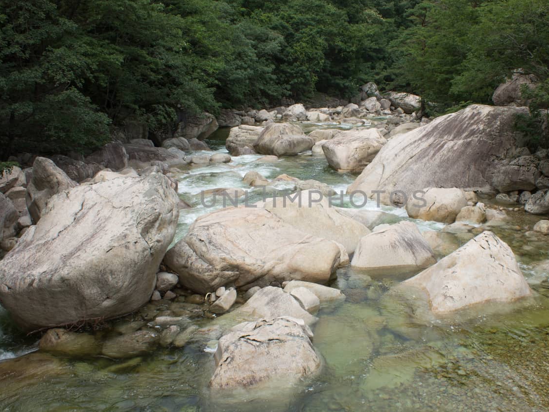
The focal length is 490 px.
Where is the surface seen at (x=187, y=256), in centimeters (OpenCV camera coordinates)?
(-129, 76, 753)

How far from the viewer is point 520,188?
481 inches

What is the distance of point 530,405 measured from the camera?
4.79 meters

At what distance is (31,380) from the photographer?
561cm

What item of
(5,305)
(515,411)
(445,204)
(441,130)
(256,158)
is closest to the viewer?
(515,411)

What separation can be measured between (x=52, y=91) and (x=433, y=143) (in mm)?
10638

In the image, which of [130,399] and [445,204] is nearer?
[130,399]

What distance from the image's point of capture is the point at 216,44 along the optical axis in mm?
21437

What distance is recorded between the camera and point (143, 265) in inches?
259

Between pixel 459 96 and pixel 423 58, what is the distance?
9.72 ft

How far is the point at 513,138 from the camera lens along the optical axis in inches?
508

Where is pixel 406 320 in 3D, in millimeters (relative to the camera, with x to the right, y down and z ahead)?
(1780, 1544, 6562)

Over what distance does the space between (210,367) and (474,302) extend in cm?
370

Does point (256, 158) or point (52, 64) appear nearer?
point (52, 64)

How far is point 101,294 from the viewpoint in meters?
6.28

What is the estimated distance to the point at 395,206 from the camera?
11.9 metres

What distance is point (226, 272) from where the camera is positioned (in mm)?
7389

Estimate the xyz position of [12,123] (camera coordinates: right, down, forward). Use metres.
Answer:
(-6.92, -2.19, 13.62)

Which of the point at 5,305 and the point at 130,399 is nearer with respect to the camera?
the point at 130,399

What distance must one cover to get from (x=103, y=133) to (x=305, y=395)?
12.0m

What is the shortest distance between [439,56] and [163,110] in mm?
11646

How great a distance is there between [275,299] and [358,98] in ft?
121

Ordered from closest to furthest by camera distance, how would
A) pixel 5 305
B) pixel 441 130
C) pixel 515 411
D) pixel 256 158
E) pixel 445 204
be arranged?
pixel 515 411, pixel 5 305, pixel 445 204, pixel 441 130, pixel 256 158
